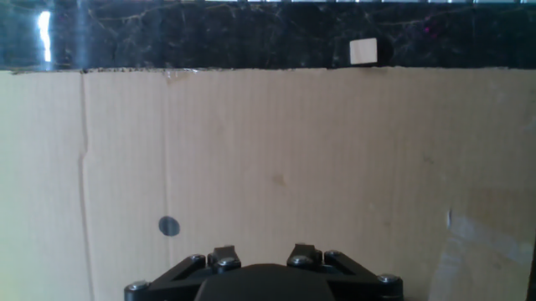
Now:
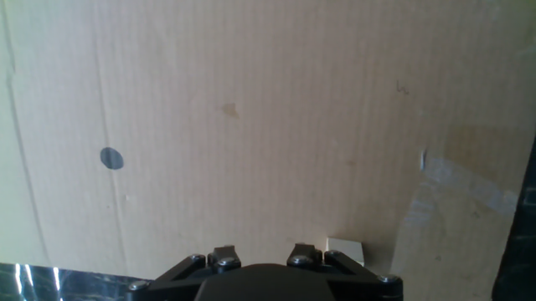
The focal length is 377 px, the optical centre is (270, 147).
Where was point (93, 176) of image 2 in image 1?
[150, 243]
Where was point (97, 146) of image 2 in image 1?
[156, 216]
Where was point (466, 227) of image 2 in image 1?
[491, 278]
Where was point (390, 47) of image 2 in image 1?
[415, 125]
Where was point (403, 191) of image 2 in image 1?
[433, 247]
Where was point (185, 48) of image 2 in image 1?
[241, 129]
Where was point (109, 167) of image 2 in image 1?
[165, 234]
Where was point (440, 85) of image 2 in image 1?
[458, 155]
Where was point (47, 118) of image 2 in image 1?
[112, 191]
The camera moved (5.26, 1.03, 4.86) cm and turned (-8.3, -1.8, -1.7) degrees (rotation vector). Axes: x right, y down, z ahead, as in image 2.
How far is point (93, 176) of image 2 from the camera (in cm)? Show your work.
In image 1: (150, 243)
Lens distortion: small
Without the rotation = (150, 243) rotated by (8.3, 1.8, 1.7) degrees = (164, 183)
Parallax in x = 164 - 93 = 71 px
Pixels from centre = 164 - 270 = -106 px
Depth = (focal length · move right - pixels from centre · move ahead) / parallax = (377 · 5.26 - (-106) · 4.86) / 71 = (1983.02 - (-515.16)) / 71 = 2498.18 / 71 = 35.2 cm
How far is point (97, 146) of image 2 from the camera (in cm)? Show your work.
In image 1: (156, 216)
Lens distortion: small
Without the rotation = (156, 216) rotated by (8.3, 1.8, 1.7) degrees = (169, 157)
Parallax in x = 169 - 97 = 72 px
Pixels from centre = 169 - 270 = -101 px
Depth = (focal length · move right - pixels from centre · move ahead) / parallax = (377 · 5.26 - (-101) · 4.86) / 72 = (1983.02 - (-490.86)) / 72 = 2473.88 / 72 = 34.4 cm
